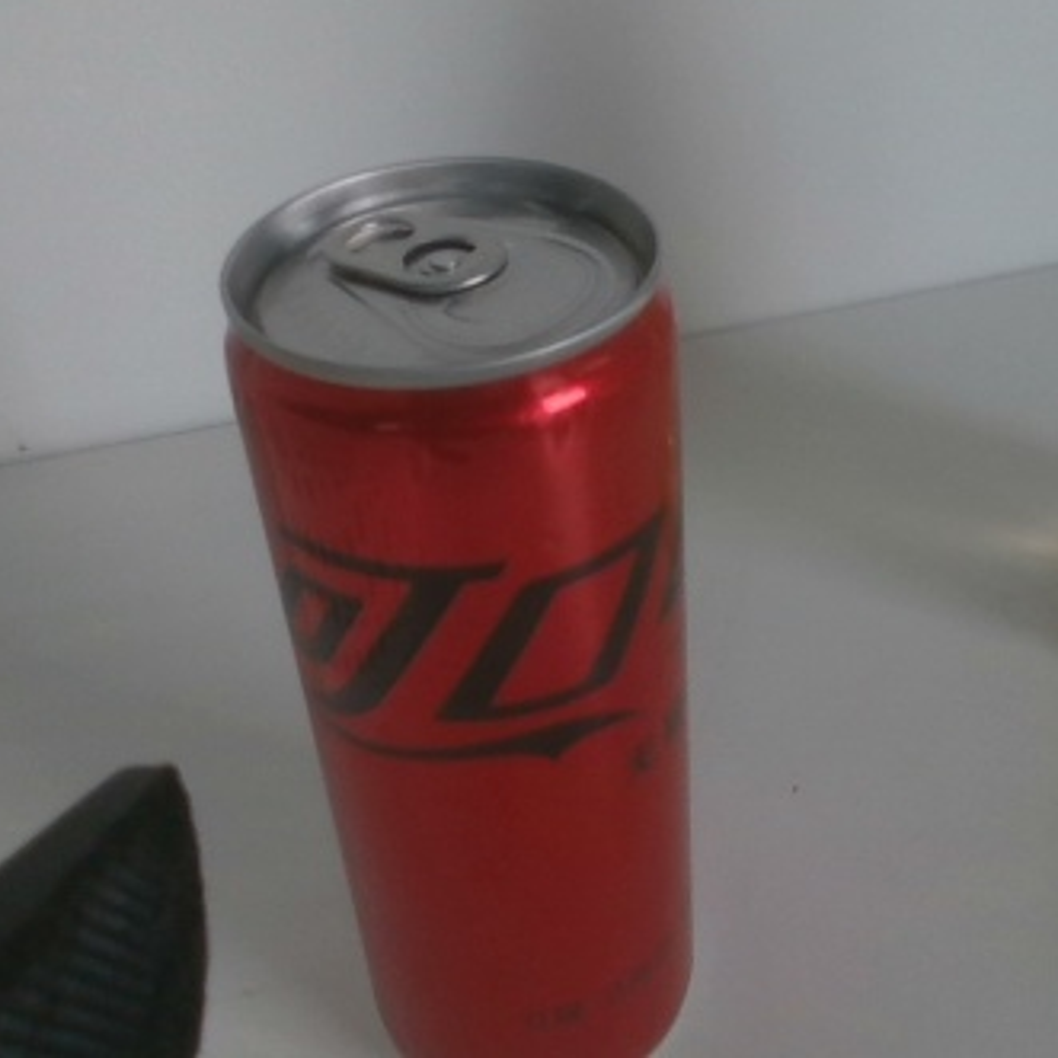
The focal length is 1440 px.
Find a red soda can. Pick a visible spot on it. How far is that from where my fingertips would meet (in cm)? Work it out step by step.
Where the fingertips would meet: at (651, 860), depth ≈ 11.9 cm
Red soda can: at (468, 599), depth ≈ 16.9 cm
Ahead = object depth - fingertip depth = 16.9 - 11.9 = 5.0 cm
Right of the fingertips ≈ -2.0 cm
Down from the fingertips ≈ -1.8 cm
Straight-line distance = sqrt(ahead^2 + right^2 + down^2) = sqrt(5.0^2 + (-2.0)^2 + (-1.8)^2) = 5.7 cm
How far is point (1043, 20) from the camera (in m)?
0.423
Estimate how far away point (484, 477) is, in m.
0.159
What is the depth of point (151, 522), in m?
0.386
